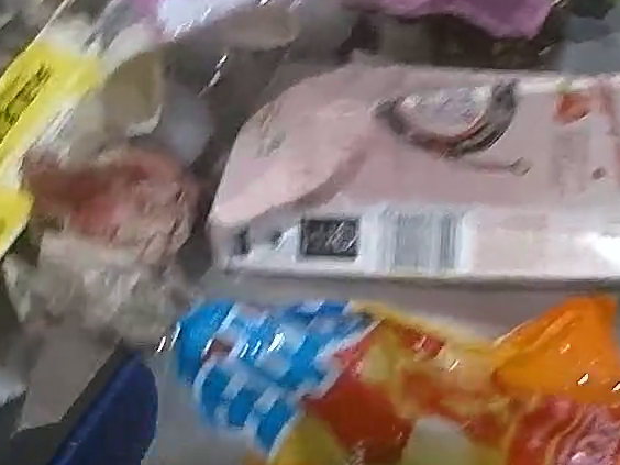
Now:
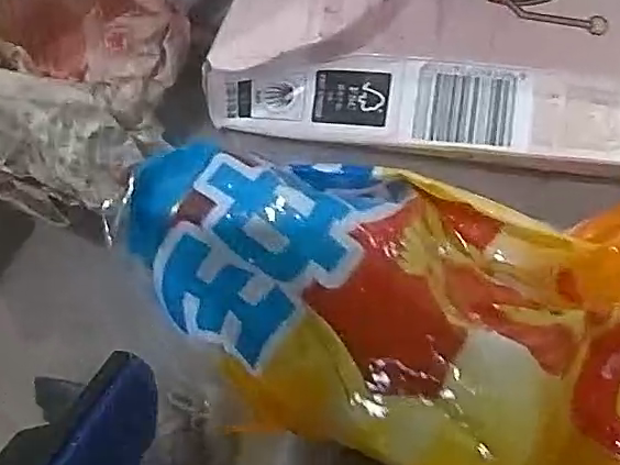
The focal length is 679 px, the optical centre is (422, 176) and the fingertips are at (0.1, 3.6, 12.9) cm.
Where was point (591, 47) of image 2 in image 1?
[518, 184]
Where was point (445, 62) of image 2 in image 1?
[402, 205]
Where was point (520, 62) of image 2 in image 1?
[461, 200]
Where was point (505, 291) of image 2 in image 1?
[449, 388]
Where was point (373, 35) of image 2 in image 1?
[342, 188]
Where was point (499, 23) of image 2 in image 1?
[442, 171]
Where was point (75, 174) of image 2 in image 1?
[119, 319]
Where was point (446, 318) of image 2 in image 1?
[404, 412]
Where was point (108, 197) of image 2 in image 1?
[146, 334]
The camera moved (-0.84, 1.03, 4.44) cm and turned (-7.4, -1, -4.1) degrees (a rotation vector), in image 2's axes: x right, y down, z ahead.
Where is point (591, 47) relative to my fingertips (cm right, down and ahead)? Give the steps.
Match in image 1: (518, 184)
Lens distortion: too large to triangulate
Depth ≈ 16.6 cm
Right of the camera ≈ 4.3 cm
Down from the camera ≈ -3.3 cm
Offset = (right, down, depth) − fingertips = (4.3, -3.3, 16.6) − (0.1, 3.6, 12.9) = (4.2, -6.9, 3.7) cm
Would the fingertips close on that exact spot? no
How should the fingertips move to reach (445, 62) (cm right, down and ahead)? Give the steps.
Match in image 1: (402, 205)
Lens distortion: small
With the camera's turn undone = (402, 205) rotated by (7.4, 1, 4.1) degrees = (415, 116)
Disparity in y = 116 − 62 = 54 px
Pixels from centre = 116 − 176 = -60 px
Depth = (focal length × move down − pixels from centre × move ahead) ÷ disparity = (679 × 1.03 − (-60) × 4.44) ÷ 54 = (699.37 − (-266.4)) ÷ 54 = 965.77 ÷ 54 = 17.9 cm
Right of the camera = (x − centre x) × depth ÷ focal length = (445 − 422) × 17.9 ÷ 679 = 0.6 cm
Down from the camera = (y − centre y) × depth ÷ focal length = (62 − 176) × 17.9 ÷ 679 = -3.0 cm
Offset = (right, down, depth) − fingertips = (0.6, -3.0, 17.9) − (0.1, 3.6, 12.9) = (0.5, -6.6, 5.0) cm
Would the fingertips close on that exact spot? no
